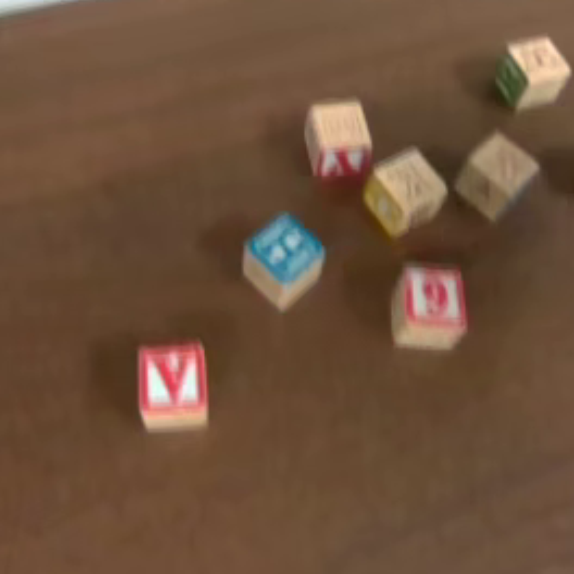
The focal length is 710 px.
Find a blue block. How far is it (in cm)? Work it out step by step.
Position in the image: (283, 246)
Edge pixels: (266, 229), (306, 269)
Size in the image = sqrt((306 - 266)**2 + (269 - 229)**2) = 57 px
True size ~ 2.9 cm
Depth = focal length * true size / size in the image = 710 * 2.9 / 57 = 36.1 cm
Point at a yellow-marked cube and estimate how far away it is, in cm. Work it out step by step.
Position in the image: (405, 194)
Edge pixels: (374, 214), (433, 170)
Size in the image = sqrt((433 - 374)**2 + (214 - 170)**2) = 74 px
True size ~ 4.1 cm
Depth = focal length * true size / size in the image = 710 * 4.1 / 74 = 39.3 cm
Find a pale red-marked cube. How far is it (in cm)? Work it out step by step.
Position in the image: (172, 379)
Edge pixels: (173, 346), (173, 429)
Size in the image = 429 - 346 = 83 px
True size ~ 3.8 cm
Depth = focal length * true size / size in the image = 710 * 3.8 / 83 = 32.5 cm
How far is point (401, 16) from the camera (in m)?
0.497
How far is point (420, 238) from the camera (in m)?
0.402
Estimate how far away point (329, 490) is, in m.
0.329
